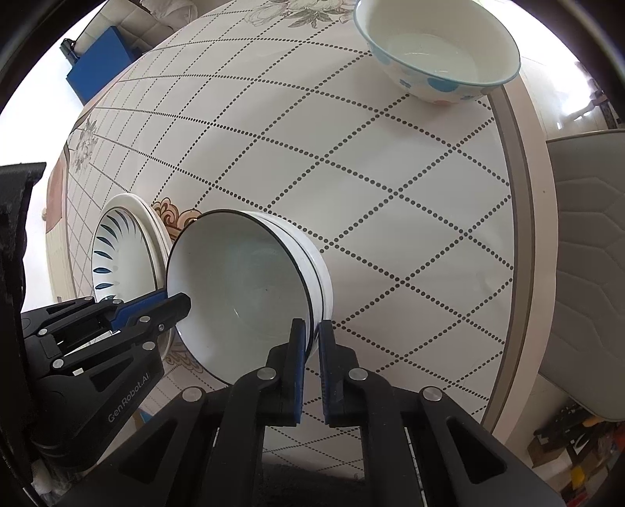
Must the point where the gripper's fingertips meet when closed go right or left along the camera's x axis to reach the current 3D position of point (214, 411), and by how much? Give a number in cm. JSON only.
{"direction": "left", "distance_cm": 3.2}

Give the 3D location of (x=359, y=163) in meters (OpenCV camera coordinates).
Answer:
(0.038, -0.077, 0.168)

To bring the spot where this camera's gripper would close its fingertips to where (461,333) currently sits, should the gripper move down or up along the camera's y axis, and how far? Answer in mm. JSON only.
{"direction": "down", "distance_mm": 21}

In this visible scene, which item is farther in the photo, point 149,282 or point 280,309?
point 149,282

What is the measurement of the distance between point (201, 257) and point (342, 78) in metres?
0.18

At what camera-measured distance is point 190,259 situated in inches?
5.89

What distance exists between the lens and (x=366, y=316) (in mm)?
187

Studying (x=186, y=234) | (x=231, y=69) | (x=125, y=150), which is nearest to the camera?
(x=186, y=234)

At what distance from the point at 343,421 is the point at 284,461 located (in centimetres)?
29.6

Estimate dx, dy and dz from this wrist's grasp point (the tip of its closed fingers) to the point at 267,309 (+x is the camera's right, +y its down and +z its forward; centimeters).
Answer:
(-3.3, -0.4, 4.7)

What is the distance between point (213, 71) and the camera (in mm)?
187

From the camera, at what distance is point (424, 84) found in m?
0.10

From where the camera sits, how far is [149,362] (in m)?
0.09

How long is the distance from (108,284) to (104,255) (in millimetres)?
42

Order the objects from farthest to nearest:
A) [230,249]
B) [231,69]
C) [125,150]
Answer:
[125,150]
[231,69]
[230,249]

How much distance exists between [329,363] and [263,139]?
184 mm

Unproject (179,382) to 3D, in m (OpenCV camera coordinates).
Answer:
(-0.188, 0.168, 0.278)

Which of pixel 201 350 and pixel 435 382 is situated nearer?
pixel 201 350

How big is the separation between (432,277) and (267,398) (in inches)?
5.85

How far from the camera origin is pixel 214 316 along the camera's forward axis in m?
0.17

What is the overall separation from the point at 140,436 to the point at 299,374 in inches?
2.37

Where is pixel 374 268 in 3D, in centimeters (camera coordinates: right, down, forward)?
(4.9, 0.2, 17.9)

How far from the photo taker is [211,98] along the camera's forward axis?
0.19 metres

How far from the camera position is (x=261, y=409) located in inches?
2.54

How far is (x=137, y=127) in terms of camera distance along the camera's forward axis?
0.23 m

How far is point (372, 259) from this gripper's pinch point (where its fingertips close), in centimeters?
7.9
